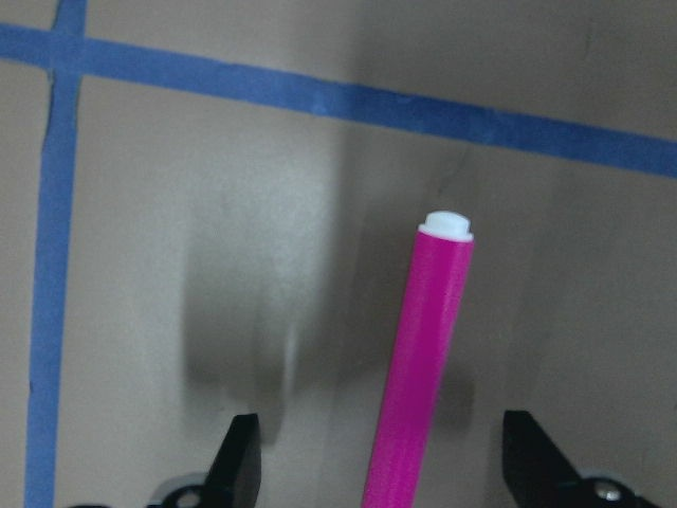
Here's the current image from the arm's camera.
From where this photo was taken, how far away is the spot at 84,197? -> 14.6 cm.
Could you tell me how far apart the spot at 259,397 and the spot at 618,83 really are? -> 14.2 cm.
What's the range from the camera to the spot at 618,83? -> 13.9 cm.
So how far away from us is the spot at 103,413 in this picture? -> 16.0 cm.
Can you tell if the spot at 259,397 is more than 10 cm away from the camera? (Y/N) -> Y.
Now find how far the spot at 84,197 is from the spot at 103,413. -> 7.0 cm.
